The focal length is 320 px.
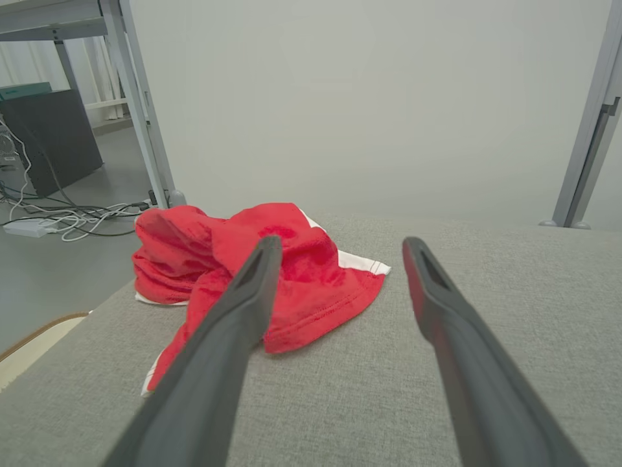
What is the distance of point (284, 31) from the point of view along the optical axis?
0.649 m

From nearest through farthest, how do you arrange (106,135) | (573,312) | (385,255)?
(573,312) < (385,255) < (106,135)

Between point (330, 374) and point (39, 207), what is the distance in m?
1.884

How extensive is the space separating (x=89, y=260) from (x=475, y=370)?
1388 millimetres

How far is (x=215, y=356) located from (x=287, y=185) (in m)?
0.776

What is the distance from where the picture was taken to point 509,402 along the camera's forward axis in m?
0.051

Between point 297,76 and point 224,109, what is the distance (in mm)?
207

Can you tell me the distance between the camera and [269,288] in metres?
0.088

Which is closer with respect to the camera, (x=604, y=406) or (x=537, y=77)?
(x=604, y=406)

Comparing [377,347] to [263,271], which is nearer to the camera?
[263,271]

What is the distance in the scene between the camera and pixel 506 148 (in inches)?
23.58

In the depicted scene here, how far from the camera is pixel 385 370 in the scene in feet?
0.730

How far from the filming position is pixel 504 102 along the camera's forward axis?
56.3 cm

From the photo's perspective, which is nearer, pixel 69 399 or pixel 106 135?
pixel 69 399

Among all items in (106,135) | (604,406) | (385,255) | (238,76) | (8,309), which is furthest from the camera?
(106,135)

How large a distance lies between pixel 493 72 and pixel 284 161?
49.6 centimetres

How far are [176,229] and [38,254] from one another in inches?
52.44

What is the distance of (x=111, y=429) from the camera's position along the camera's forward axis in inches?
8.62

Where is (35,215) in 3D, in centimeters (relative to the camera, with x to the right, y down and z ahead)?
(-122.5, -8.4, 152.6)

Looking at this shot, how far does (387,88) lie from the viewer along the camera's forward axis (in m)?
0.631

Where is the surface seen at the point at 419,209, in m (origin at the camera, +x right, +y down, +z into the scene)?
(0.259, -0.056, 0.731)

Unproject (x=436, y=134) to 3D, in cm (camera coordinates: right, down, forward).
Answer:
(26.5, -20.9, 63.8)

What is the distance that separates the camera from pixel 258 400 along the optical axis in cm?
22.0
